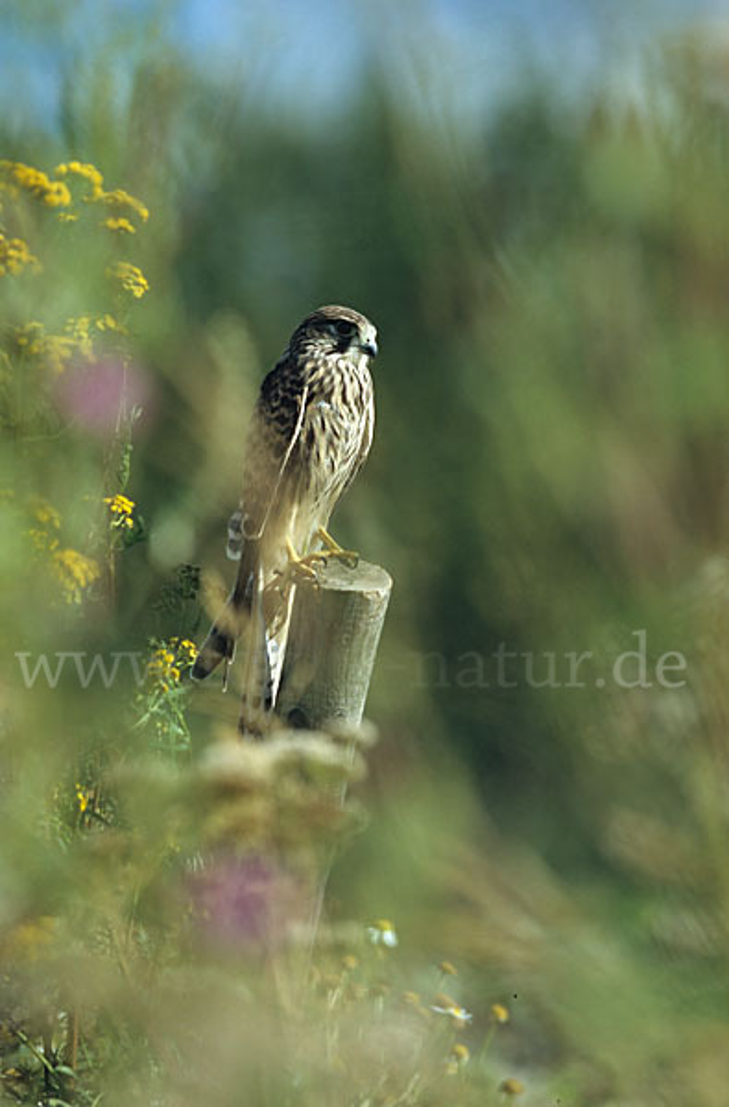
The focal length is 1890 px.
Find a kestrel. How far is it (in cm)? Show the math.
Pixel: (292, 491)
Endpoints: (240, 727), (340, 307)
Span in the image = √((340 - 240)² + (727 - 307)²) = 432 px
Actual span ≈ 32.0 cm
Distance = focal length · actual span / span in the image = 1890 · 32.0 / 432 = 140.0 cm
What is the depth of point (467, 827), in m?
0.748
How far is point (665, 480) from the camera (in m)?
0.698
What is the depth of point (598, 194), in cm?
70.9
